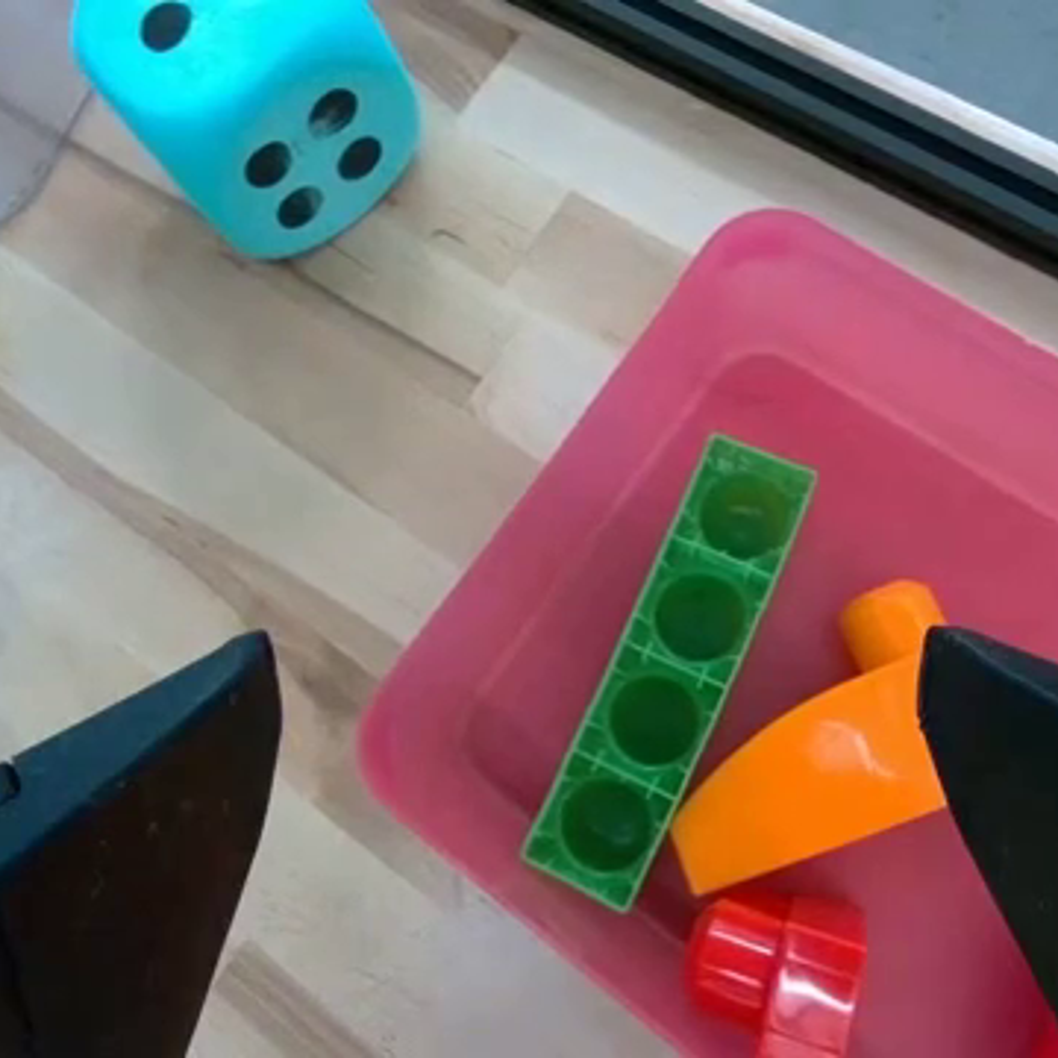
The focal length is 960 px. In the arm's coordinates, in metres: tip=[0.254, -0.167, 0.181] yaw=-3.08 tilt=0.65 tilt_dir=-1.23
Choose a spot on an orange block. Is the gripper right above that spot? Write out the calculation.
Orange block: at (818, 780)
Going straight down, the gripper lands at: (690, 739)
Gap right in the image ≈ 0.031 m
Gap up in the image ≈ -0.011 m
Image right, in the arm's axes = (cos(yaw), sin(yaw)) = (cos(-3.08), sin(-3.08)) = (-0.998, -0.062)
Image up, in the arm's axes = (-sin(yaw), cos(yaw)) = (0.062, -0.998)
Move = gap right × image right + gap up × image up = 0.031 × (-0.998, -0.062) + (-0.011) × (0.062, -0.998) = (-0.032, 0.009) m
Goal = tip + move = (0.254, -0.167) + (-0.032, 0.009) = (0.222, -0.158) m
Distance to move = √((-0.032)² + 0.009²) = 0.033 m
Lined up (within 0.02 m)? 0.033 ≥ 0.02, so no
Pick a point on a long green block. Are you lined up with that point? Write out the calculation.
Long green block: at (671, 662)
Going straight down, the gripper lands at: (690, 739)
Gap right in the image ≈ -0.005 m
Gap up in the image ≈ 0.019 m
Image right, in the arm's axes = (cos(yaw), sin(yaw)) = (cos(-3.08), sin(-3.08)) = (-0.998, -0.062)
Image up, in the arm's axes = (-sin(yaw), cos(yaw)) = (0.062, -0.998)
Move = gap right × image right + gap up × image up = -0.005 × (-0.998, -0.062) + 0.019 × (0.062, -0.998) = (0.006, -0.019) m
Goal = tip + move = (0.254, -0.167) + (0.006, -0.019) = (0.260, -0.186) m
Distance to move = √(0.006² + (-0.019)²) = 0.01992 m
Lined up (within 0.02 m)? 0.01992 < 0.02, so yes
